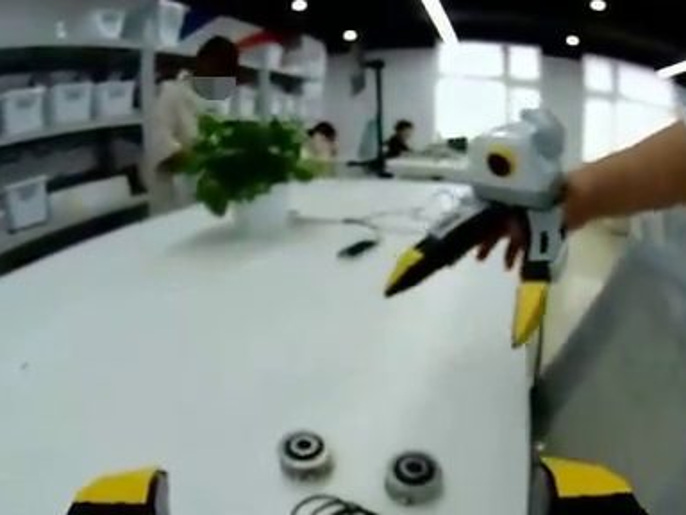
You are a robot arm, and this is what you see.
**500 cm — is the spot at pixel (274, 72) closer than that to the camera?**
yes

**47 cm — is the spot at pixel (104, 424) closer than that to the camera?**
yes

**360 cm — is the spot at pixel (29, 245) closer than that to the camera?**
yes

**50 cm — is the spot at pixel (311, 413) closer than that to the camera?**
yes

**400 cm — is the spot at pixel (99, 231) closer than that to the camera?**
yes

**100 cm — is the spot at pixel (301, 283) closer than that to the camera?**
yes

